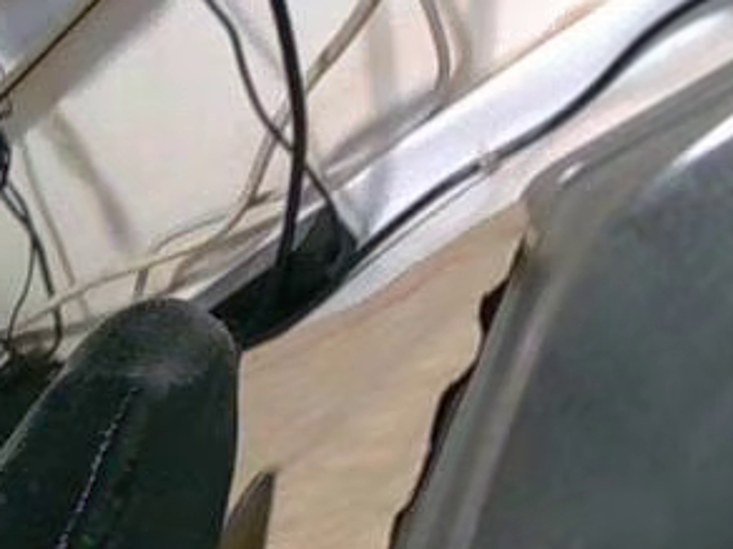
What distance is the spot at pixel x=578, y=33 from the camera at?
Depth: 48.8 cm.
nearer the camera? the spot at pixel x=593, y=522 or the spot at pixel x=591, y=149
Should be the spot at pixel x=593, y=522.
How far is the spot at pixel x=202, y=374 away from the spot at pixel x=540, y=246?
I'd say 31.4 cm.
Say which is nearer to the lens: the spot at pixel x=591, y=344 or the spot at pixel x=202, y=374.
It looks like the spot at pixel x=202, y=374 is nearer.
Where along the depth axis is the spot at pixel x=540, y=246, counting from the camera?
It's 39.2 cm away.
